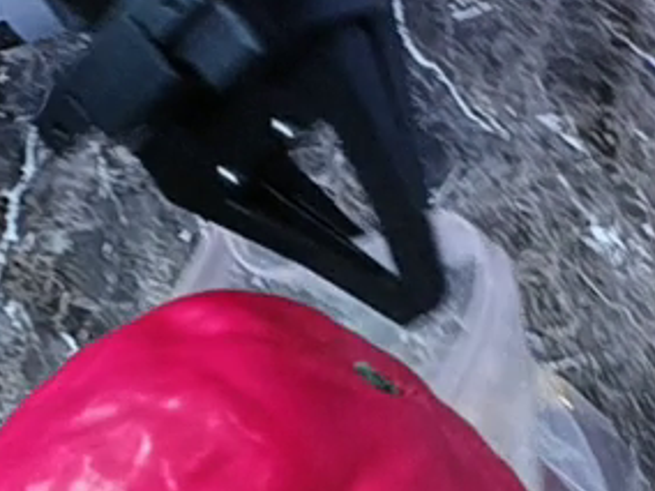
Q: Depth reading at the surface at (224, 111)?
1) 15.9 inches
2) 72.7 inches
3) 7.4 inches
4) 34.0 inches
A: 3)
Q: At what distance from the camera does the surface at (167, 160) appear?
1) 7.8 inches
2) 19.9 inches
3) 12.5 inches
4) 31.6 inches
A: 1)
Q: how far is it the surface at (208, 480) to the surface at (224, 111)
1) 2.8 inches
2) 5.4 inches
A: 2)
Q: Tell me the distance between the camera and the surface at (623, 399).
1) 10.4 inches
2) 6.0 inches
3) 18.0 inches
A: 3)
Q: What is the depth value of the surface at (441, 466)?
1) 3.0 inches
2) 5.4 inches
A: 1)
